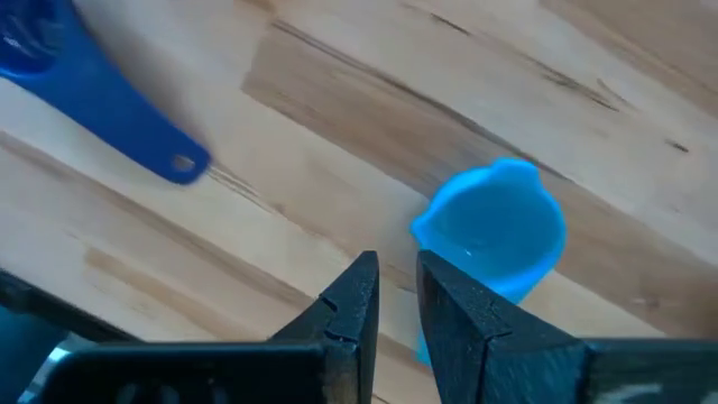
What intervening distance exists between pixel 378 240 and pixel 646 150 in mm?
139

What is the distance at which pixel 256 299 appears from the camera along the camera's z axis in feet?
0.74

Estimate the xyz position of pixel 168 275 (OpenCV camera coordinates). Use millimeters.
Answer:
(-123, 45, 226)

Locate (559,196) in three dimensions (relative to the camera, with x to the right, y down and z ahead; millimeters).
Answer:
(99, -3, 186)

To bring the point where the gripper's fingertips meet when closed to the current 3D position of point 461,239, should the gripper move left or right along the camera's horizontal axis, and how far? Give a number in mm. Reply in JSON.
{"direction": "right", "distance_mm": 34}

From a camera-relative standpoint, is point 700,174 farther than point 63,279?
No

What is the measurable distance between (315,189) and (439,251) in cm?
7.4

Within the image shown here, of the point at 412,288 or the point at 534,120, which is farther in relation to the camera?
the point at 412,288

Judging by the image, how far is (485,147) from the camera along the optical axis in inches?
7.14

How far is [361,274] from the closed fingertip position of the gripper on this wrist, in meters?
0.03

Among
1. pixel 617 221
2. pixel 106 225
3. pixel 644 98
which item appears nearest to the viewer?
pixel 644 98

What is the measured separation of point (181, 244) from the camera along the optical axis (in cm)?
21.7

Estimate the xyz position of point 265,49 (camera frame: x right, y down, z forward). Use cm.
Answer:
(-4.9, -7.5, 17.7)

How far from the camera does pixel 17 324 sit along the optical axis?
239 mm

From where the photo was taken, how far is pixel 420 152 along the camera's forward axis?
186mm

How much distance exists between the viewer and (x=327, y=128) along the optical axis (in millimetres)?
186

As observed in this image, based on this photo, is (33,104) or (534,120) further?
(33,104)

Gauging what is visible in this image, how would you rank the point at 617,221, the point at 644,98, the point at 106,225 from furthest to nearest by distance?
the point at 106,225, the point at 617,221, the point at 644,98

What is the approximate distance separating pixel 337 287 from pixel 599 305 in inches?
7.47

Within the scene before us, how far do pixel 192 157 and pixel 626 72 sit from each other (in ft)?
0.71

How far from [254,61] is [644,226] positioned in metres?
0.21

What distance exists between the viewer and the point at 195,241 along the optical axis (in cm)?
21.6

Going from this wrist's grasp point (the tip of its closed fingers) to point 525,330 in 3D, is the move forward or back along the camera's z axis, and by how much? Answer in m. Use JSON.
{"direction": "back", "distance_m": 0.048}

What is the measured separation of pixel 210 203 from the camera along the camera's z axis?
20.7 cm

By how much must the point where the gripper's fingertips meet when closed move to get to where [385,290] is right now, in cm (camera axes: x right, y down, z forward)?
(0.1, 3.2, 10.4)

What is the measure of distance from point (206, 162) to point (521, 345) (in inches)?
7.19

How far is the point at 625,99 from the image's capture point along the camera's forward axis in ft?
0.55
